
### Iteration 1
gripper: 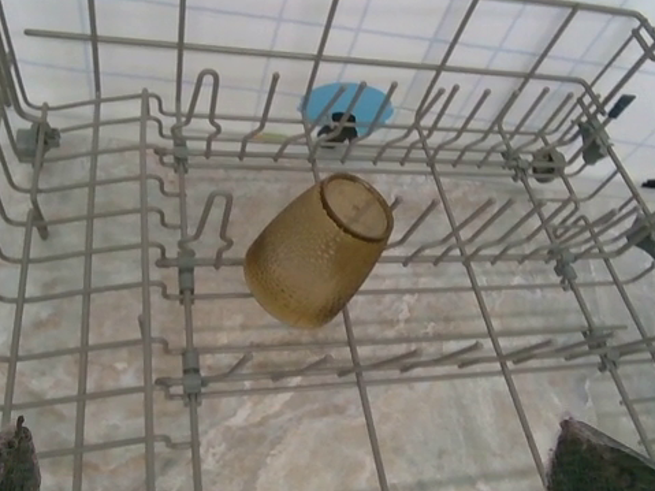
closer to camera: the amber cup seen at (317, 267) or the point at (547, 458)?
The amber cup seen at (317, 267).

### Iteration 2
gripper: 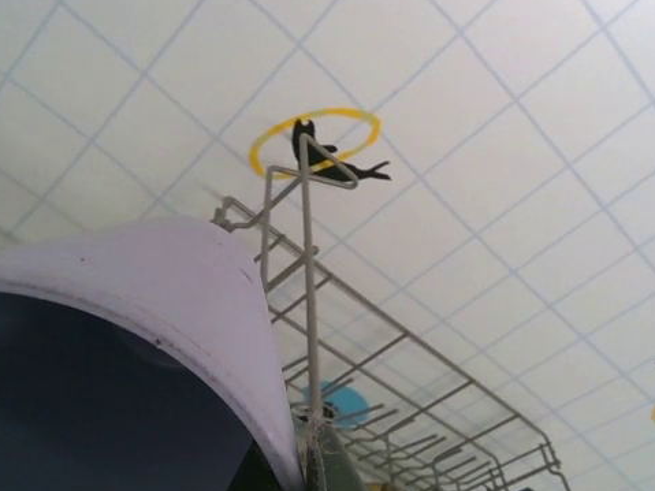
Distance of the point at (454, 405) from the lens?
Around 62.2 cm.

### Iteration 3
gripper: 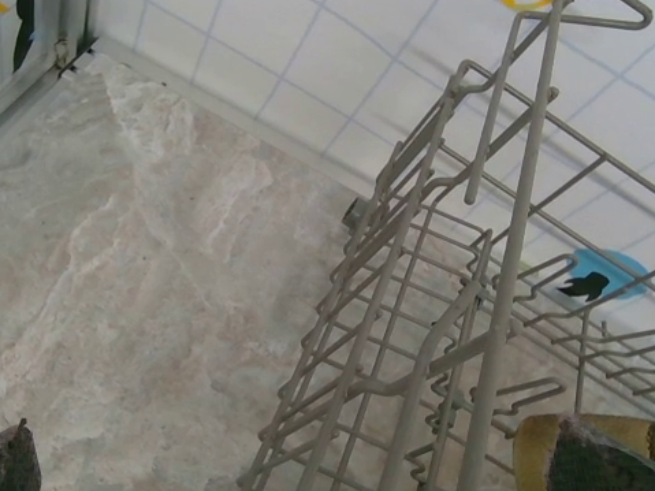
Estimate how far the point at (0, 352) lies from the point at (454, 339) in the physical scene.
Around 33.6 cm.

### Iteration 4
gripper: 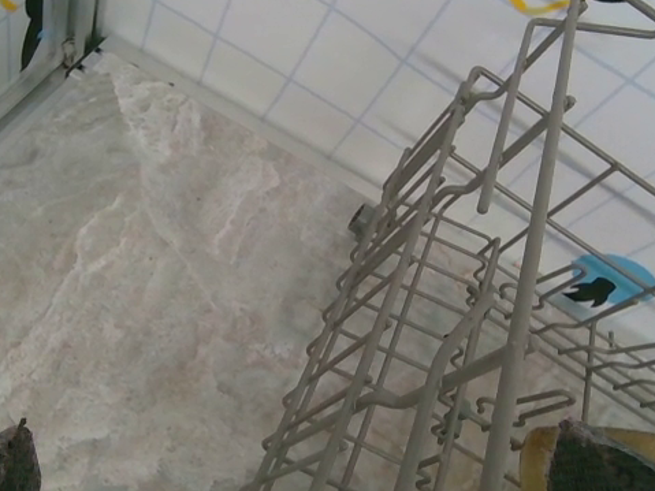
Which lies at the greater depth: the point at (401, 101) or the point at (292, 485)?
The point at (401, 101).

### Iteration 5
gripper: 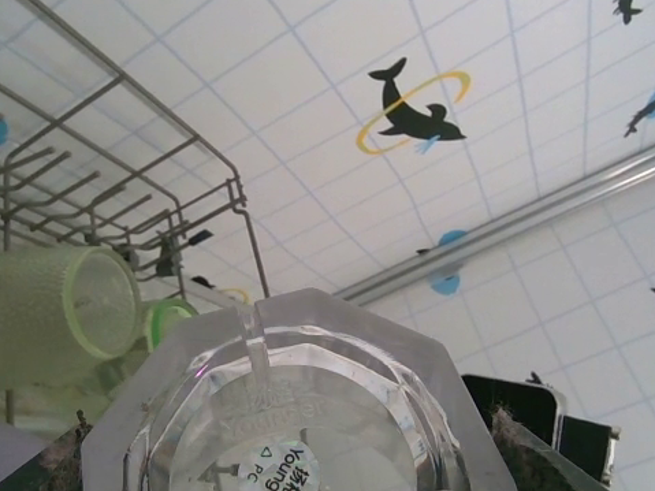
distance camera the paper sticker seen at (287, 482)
Around 8.8 cm.
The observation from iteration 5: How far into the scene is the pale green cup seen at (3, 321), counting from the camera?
Around 23.5 cm.
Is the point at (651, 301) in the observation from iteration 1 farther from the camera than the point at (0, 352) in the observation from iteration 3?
Yes.
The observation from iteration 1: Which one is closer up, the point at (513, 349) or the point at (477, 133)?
The point at (513, 349).
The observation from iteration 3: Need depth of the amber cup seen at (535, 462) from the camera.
Around 33.8 cm.
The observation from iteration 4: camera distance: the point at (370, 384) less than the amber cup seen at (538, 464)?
No.
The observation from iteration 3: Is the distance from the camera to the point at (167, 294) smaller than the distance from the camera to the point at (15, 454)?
No.
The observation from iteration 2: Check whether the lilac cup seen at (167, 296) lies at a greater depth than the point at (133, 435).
No.
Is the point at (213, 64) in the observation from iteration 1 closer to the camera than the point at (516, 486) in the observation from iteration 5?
No.
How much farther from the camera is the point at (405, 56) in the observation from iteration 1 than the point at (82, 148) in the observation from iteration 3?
7.6 cm.
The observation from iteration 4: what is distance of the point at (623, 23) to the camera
Around 38.9 cm.
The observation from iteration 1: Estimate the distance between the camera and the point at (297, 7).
Around 43.0 cm.
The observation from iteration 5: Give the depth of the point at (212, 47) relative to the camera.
Around 42.1 cm.
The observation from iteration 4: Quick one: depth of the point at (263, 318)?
Around 39.0 cm.
